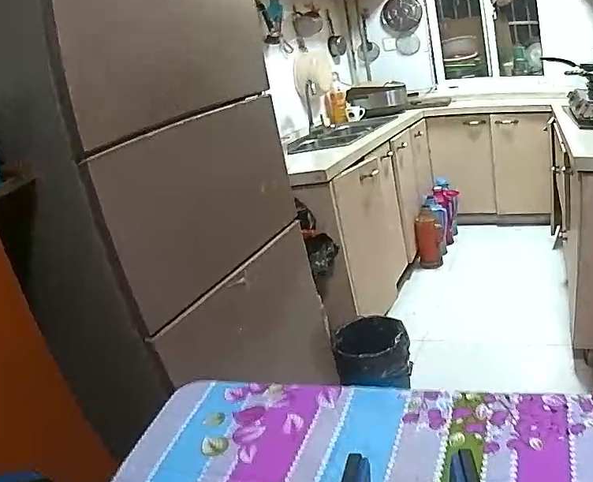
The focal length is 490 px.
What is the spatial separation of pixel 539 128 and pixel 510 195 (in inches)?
19.24

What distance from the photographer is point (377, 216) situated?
6.775ft

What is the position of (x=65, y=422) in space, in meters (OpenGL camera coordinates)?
(-0.533, -0.356, -0.934)

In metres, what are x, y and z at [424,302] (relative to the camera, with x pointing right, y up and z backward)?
(0.613, -0.291, -2.251)

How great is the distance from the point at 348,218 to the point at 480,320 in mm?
773

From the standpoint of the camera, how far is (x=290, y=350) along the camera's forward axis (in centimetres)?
127.3

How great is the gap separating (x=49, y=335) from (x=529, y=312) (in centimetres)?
187.5

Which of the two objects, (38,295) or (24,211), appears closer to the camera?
(24,211)

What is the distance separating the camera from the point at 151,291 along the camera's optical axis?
879mm

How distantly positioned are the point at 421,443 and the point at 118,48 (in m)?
0.81

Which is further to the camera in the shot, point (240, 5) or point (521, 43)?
point (521, 43)

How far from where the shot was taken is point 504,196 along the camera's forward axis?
9.349 ft

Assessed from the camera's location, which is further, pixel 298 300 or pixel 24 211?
pixel 298 300

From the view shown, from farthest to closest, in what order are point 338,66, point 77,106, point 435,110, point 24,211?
1. point 338,66
2. point 435,110
3. point 24,211
4. point 77,106

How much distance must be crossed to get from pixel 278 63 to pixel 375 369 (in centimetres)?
170.1

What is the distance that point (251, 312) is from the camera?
3.659 ft

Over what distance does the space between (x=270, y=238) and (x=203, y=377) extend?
0.38 meters

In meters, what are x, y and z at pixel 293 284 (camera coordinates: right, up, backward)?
(-0.007, -0.114, -1.286)

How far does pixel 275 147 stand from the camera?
3.999 ft

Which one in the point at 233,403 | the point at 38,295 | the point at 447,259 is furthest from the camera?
the point at 447,259

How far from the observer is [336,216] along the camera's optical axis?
1.73 metres

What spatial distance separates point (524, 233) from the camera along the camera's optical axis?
8.984ft

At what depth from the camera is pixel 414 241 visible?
8.484 ft
